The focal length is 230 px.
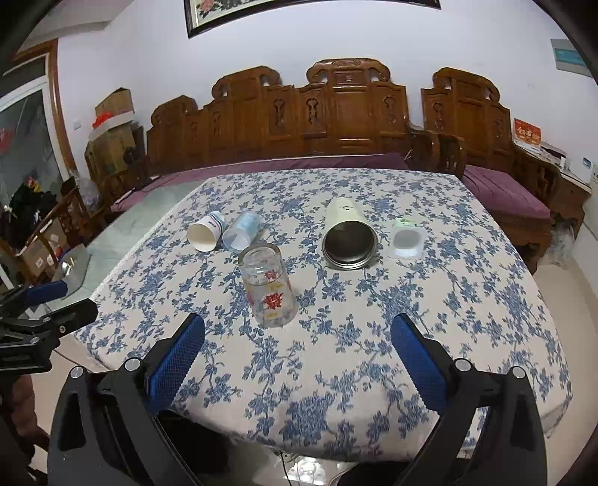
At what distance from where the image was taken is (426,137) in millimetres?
761

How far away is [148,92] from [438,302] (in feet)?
7.910

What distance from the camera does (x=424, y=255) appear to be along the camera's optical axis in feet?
1.254

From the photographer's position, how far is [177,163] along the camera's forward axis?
5.401 ft

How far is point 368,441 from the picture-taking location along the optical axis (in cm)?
17.1

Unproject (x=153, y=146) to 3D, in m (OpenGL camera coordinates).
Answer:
(-1.305, 0.950, -1.624)

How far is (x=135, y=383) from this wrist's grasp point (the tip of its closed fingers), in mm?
94

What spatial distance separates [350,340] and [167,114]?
6.841 feet

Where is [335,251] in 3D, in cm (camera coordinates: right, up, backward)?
(6.3, 0.0, -38.2)

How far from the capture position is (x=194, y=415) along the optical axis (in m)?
0.209

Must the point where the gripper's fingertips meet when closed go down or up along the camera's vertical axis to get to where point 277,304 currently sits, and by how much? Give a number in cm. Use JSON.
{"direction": "down", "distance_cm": 3.0}

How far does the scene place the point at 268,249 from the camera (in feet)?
0.929

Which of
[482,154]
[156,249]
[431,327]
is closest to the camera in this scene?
[431,327]

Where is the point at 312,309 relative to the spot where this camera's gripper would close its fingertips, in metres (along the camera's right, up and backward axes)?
(0.020, -0.047, -0.198)

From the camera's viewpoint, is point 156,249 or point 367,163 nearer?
point 156,249

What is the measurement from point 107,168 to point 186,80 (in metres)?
0.995

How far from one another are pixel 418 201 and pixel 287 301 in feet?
1.501

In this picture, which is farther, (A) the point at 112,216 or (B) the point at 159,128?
(B) the point at 159,128

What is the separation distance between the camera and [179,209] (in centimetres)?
69.2

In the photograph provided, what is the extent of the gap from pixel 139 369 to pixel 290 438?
205 mm

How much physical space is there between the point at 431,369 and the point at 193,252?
504 millimetres

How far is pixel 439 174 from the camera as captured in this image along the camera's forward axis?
0.685 m

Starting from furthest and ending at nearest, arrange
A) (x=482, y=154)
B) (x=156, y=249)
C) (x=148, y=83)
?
(x=148, y=83) > (x=482, y=154) > (x=156, y=249)

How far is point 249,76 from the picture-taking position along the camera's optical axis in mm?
1204

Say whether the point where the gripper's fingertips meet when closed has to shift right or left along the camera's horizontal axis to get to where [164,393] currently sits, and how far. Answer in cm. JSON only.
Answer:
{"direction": "left", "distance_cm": 5.2}

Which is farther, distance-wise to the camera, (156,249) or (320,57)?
(320,57)

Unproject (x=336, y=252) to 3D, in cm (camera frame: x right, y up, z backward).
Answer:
(6.5, 0.0, -38.2)
